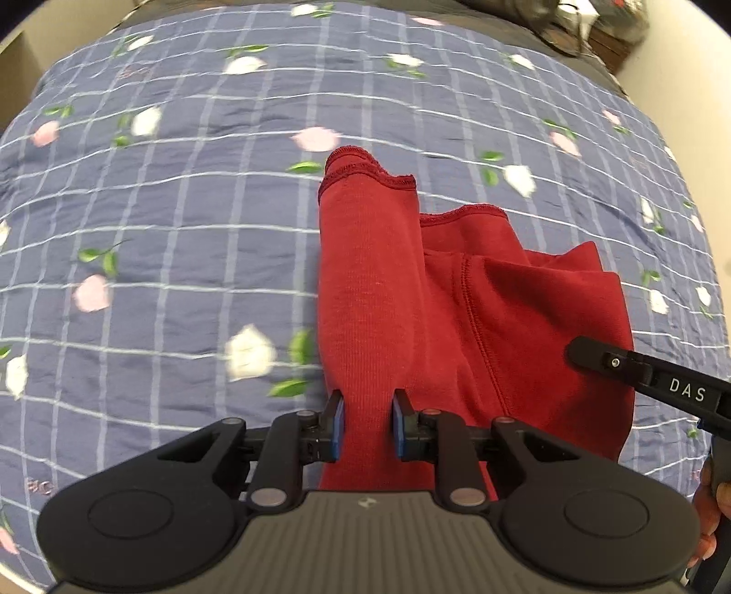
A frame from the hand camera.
(1) Which of the spot at (211, 407) and the spot at (114, 522) is at the front, depth-wise?
Solution: The spot at (114, 522)
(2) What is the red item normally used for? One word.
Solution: Wearing
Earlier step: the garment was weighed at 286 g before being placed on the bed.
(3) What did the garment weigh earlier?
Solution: The garment weighed 286 g.
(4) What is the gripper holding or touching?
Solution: The red garment
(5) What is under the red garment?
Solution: A blue checked quilt with a floral pattern is under the red garment.
(6) nearer the camera? the blue checked quilt at (183, 220) or the spot at (530, 574)
Solution: The spot at (530, 574)
